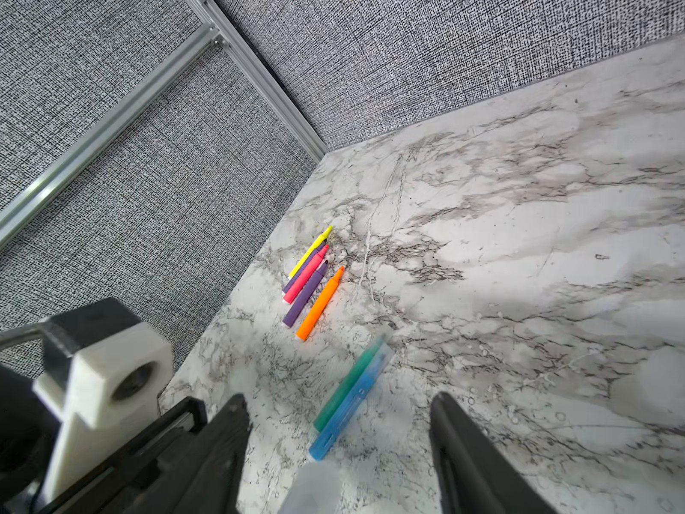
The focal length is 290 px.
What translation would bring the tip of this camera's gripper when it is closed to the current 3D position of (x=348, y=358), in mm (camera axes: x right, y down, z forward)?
(7, 65, 252)

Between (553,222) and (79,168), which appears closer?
(553,222)

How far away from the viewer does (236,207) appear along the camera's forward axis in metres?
0.76

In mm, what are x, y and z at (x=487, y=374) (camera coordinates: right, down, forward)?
(122, 91, 243)

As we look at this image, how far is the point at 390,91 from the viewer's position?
2.010 feet

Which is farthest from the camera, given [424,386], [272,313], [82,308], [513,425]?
[272,313]

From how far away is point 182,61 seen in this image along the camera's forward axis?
2.102 feet

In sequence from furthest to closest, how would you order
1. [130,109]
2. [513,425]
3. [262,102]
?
[262,102], [130,109], [513,425]

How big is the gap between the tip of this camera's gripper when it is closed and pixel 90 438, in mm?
129

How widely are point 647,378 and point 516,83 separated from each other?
1.462ft

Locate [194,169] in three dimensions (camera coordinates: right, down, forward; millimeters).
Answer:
(-359, -197, 692)

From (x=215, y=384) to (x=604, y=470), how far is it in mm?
512

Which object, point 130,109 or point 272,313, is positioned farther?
point 130,109

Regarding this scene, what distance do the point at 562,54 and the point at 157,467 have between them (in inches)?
24.12

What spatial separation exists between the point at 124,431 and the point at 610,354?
0.31 meters

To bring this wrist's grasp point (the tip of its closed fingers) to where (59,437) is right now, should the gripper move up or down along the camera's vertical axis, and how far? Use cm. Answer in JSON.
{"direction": "down", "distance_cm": 2.6}

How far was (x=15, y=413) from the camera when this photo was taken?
0.532ft

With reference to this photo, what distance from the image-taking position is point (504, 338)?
0.25 metres

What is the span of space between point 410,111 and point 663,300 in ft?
1.75

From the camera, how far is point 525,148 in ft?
1.16

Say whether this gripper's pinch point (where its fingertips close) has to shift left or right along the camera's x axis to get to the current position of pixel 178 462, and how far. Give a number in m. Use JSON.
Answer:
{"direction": "left", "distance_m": 0.039}

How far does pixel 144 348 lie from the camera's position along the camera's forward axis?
0.13m

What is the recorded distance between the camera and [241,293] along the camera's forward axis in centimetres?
65.0

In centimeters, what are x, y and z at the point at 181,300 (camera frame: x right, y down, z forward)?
(-38.9, 9.7, 69.4)

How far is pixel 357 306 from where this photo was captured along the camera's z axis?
388 millimetres

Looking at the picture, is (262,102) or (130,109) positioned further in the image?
(262,102)

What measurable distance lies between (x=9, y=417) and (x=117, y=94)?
0.66 metres
